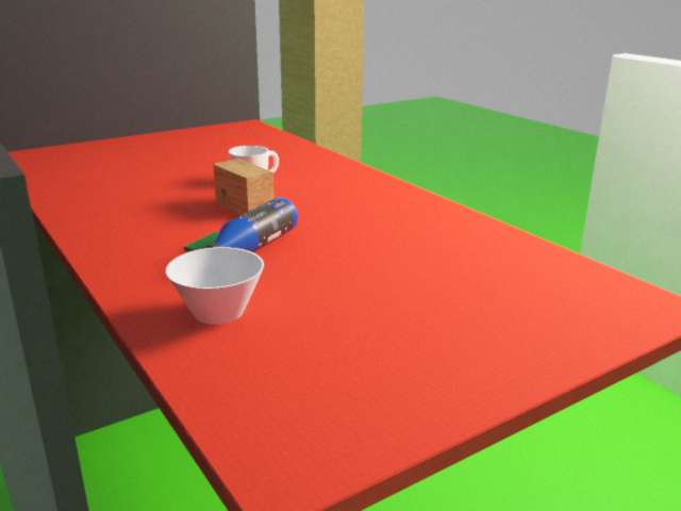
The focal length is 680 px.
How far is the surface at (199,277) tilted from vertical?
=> 24°
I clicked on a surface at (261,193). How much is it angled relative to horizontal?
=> 90°
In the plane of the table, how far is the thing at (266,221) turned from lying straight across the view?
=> 61°
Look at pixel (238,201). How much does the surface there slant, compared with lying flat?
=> 90°
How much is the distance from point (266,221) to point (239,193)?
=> 19 cm
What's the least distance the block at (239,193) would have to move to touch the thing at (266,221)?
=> 6 cm
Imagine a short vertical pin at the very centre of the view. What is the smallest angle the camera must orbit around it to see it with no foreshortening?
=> 24°
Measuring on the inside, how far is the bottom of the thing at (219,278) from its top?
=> 7 cm
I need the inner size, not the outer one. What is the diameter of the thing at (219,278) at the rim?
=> 13 cm
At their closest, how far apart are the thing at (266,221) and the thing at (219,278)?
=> 7 cm
